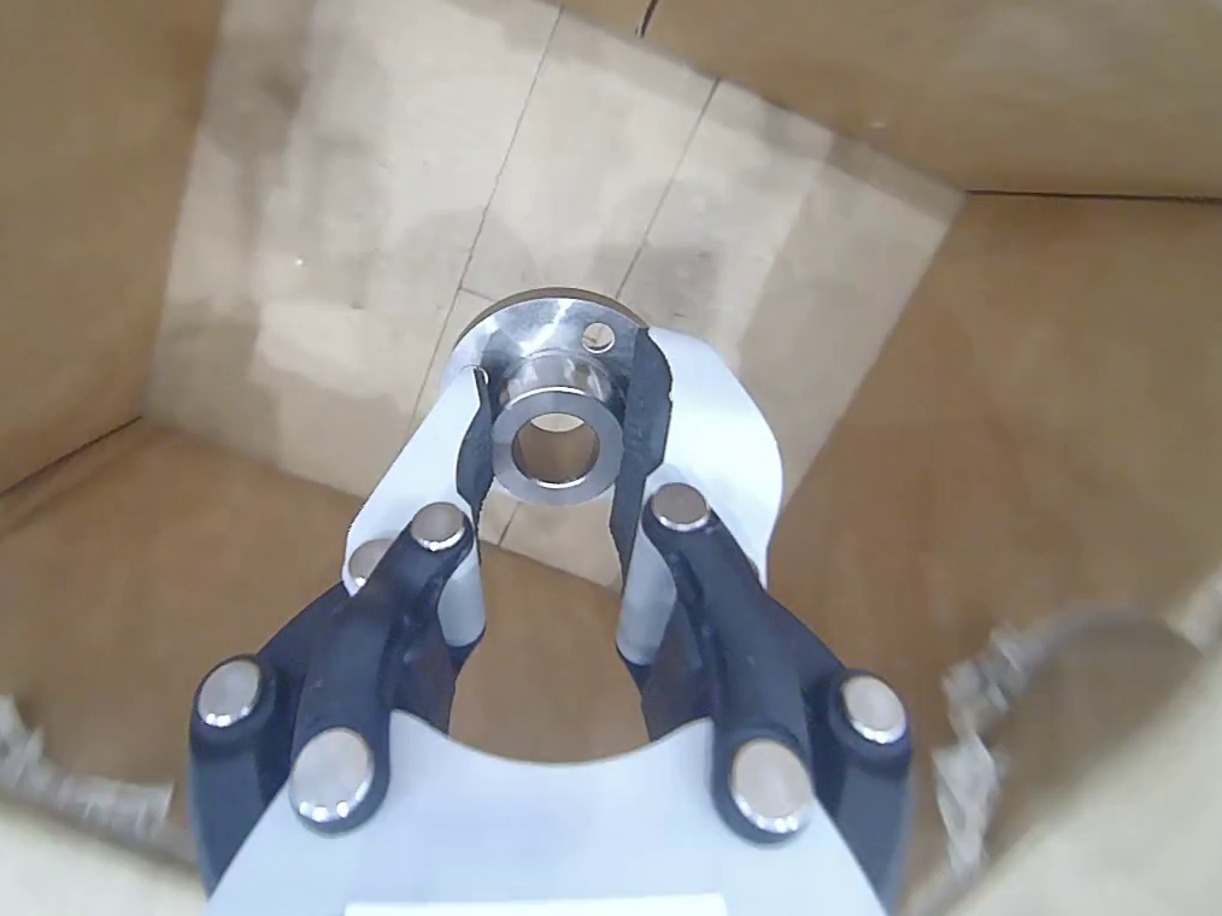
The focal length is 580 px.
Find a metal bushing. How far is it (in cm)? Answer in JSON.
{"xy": [557, 353], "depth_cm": 12.6}
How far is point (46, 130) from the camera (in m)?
0.151
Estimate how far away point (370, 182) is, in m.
0.224
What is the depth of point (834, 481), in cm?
23.6
